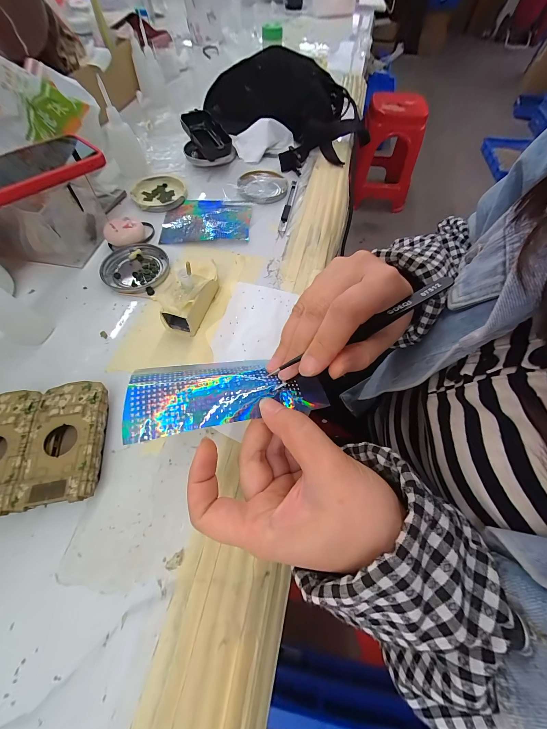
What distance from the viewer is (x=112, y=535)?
0.641 feet

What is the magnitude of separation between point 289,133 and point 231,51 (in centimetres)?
79.9

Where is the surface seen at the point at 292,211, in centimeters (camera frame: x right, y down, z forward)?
(2.8, -22.7, 38.6)

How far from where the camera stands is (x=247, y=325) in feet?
0.954

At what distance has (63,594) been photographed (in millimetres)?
179

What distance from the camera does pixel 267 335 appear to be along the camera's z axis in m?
0.282

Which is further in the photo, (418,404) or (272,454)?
(418,404)

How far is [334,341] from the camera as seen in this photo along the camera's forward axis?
0.143 meters

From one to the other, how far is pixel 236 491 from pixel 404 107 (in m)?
2.063

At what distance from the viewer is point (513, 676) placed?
121 mm

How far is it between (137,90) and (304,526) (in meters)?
0.894

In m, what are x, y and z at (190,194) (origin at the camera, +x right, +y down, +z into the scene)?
(-0.129, -0.265, 0.405)

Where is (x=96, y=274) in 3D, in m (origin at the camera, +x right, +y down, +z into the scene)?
(-0.218, -0.111, 0.320)

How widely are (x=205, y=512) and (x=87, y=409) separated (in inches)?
5.75

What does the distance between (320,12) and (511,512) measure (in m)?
1.642

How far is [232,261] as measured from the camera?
1.113 ft

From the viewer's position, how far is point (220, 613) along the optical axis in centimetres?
17.0

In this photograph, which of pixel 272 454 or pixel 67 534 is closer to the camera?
pixel 272 454

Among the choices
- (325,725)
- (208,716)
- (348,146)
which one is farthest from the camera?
(348,146)

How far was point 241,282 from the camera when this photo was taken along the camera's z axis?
320mm

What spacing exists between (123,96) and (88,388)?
27.96 inches

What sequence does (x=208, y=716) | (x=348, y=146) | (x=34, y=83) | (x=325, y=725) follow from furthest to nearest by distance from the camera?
(x=348, y=146)
(x=34, y=83)
(x=325, y=725)
(x=208, y=716)

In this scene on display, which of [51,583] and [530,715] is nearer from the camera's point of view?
[530,715]
